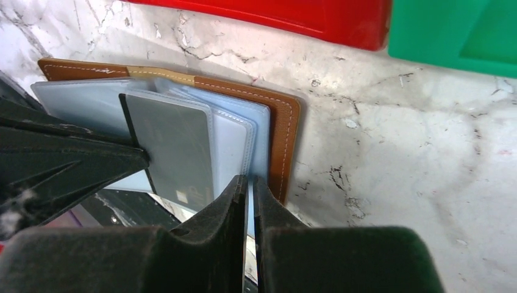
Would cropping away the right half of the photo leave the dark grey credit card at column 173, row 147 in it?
Yes.

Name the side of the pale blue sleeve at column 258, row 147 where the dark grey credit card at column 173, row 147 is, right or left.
Left.

